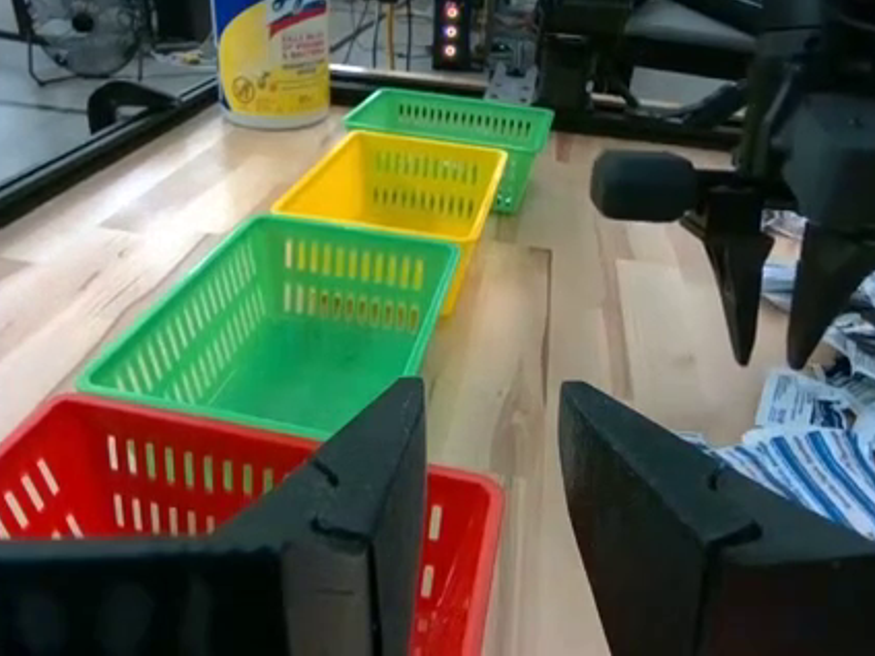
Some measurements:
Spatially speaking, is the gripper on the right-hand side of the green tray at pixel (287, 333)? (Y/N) Y
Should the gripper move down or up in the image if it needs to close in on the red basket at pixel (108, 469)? down
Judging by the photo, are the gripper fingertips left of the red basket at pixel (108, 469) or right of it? right
